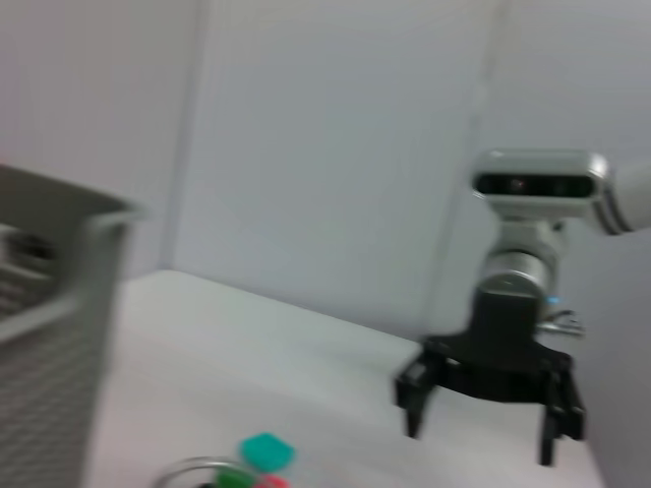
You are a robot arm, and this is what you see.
Q1. What is the Euclidean distance between point (x=59, y=337) and point (x=103, y=326), in inches?
A1. Around 1.7 inches.

Q2. which is deeper point (x=51, y=169) or point (x=378, y=351)
A2. The farther one is point (x=378, y=351).

Q3. Which is nearest the camera out of point (x=456, y=37) and point (x=59, y=337)?
A3. Point (x=59, y=337) is nearer.

Q4. How much distance lies between point (x=51, y=169) and point (x=378, y=351), point to point, in inches?
A4. Around 17.4 inches.

Q5. What is the distance between the camera and point (x=290, y=370), in inches?
A5. Around 26.4 inches.

